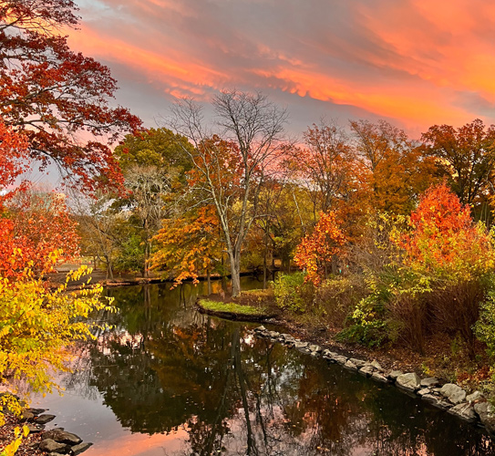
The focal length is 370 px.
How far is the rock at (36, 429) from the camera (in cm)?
768.6
